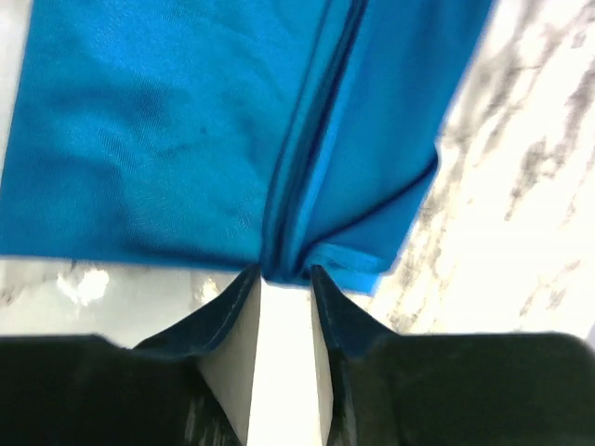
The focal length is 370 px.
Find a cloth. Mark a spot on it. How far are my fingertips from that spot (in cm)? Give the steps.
Where the fingertips would meet: pixel (285, 273), depth ≈ 14.9 cm
Cloth: pixel (205, 134), depth ≈ 13.6 cm
Ahead = object depth - fingertip depth = 13.6 - 14.9 = -1.3 cm
Right of the fingertips ≈ -2.9 cm
Down from the fingertips ≈ -5.3 cm
Total distance = √(ahead² + right² + down²) = √((-1.3)² + (-2.9)² + (-5.3)²) = 6.2 cm
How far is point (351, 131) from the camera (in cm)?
14.6
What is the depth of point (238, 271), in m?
0.165
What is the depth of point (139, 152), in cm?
12.5
